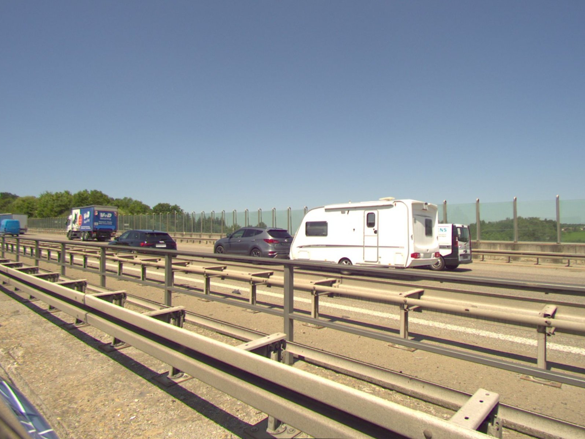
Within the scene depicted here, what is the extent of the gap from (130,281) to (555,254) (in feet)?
62.4

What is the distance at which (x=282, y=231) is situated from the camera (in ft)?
51.3

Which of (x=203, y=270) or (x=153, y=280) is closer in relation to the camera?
(x=203, y=270)

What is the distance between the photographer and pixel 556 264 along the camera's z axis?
18.3m

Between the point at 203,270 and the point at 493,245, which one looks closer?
the point at 203,270

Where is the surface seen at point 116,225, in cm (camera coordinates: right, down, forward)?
(-1951, 65, 4127)

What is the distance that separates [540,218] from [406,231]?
1289 centimetres

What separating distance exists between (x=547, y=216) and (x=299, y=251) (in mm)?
14390

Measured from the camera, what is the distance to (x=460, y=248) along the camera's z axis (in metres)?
9.97

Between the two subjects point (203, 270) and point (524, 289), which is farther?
point (524, 289)

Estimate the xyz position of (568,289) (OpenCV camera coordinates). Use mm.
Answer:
(7739, 1915, 9966)

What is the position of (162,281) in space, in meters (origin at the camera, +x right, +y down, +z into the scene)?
(-3.53, 1.63, 10.10)

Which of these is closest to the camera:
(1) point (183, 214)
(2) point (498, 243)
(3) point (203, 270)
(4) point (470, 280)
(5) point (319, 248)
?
(3) point (203, 270)

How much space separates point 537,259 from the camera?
1920 cm

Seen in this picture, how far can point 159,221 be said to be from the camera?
4915 centimetres

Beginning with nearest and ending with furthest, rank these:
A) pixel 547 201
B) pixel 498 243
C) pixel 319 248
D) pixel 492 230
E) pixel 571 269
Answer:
pixel 492 230 → pixel 498 243 → pixel 319 248 → pixel 571 269 → pixel 547 201

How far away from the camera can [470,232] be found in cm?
981

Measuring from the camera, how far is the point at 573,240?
59.4ft

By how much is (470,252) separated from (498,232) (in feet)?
6.46

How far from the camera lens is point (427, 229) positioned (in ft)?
34.9

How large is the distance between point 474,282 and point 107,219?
39105 mm

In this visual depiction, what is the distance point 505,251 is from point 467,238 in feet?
7.11

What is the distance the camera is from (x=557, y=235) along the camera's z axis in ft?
61.2
